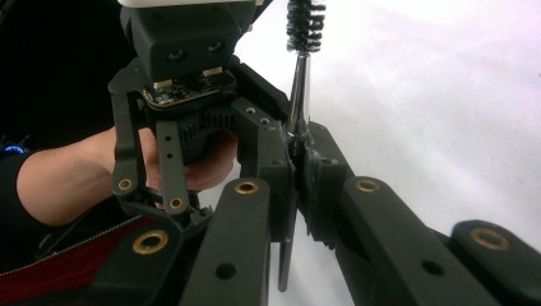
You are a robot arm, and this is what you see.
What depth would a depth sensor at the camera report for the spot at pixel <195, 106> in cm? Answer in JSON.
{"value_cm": 14.7}

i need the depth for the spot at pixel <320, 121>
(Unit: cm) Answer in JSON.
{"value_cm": 25.1}

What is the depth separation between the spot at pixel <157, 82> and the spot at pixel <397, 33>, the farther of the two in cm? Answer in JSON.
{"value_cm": 9.5}

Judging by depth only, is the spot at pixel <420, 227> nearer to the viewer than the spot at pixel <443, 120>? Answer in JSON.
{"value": true}

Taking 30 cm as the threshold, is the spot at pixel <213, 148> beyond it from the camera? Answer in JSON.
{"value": false}

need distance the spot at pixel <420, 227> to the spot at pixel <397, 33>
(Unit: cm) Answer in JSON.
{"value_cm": 22.6}

